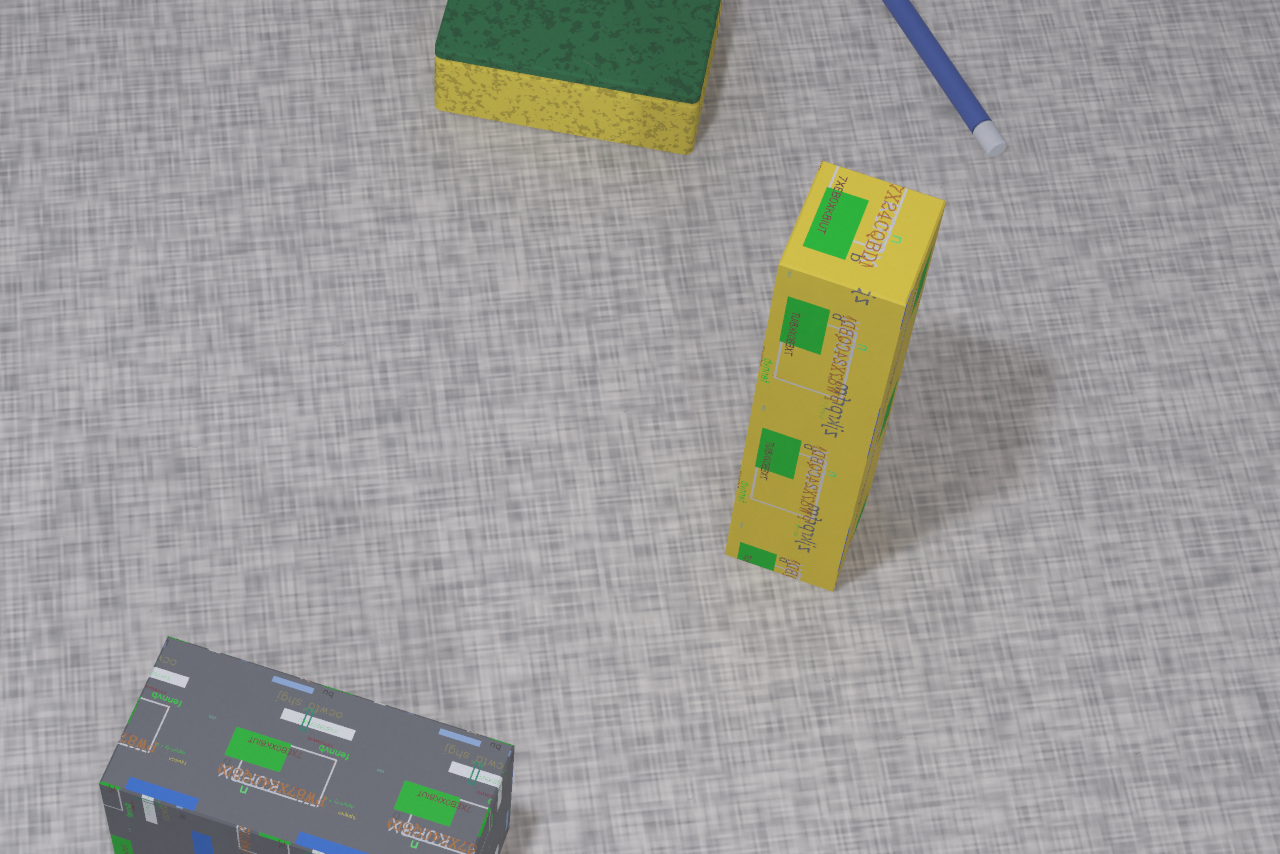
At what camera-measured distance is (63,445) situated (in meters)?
1.076

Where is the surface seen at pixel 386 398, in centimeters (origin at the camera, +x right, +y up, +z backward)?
(-10.0, 1.1, -109.7)

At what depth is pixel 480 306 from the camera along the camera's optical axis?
3.688 ft

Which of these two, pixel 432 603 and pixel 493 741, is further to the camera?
pixel 432 603

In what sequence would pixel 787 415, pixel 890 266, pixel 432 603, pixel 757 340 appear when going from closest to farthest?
pixel 890 266 < pixel 787 415 < pixel 432 603 < pixel 757 340

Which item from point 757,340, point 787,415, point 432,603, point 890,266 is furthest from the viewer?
point 757,340

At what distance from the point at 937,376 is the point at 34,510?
0.361 meters

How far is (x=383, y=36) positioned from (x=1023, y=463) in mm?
335

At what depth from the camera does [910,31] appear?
47.58 inches

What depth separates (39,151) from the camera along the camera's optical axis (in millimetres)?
1151

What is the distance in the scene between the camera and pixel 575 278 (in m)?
1.135

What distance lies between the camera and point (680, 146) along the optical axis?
1166mm

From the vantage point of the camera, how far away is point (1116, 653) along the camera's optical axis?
3.468 feet

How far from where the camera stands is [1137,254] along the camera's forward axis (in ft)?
3.809

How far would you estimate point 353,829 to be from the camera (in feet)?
3.025

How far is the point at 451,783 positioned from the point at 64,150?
366mm

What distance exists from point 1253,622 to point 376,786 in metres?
0.356

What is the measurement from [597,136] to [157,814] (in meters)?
0.377

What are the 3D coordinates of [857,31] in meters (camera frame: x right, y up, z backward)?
(0.096, 0.174, -1.217)

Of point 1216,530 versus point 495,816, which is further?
point 1216,530

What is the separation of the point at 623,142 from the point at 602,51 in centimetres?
4.3

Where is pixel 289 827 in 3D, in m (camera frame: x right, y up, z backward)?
(-0.117, -0.133, -0.921)
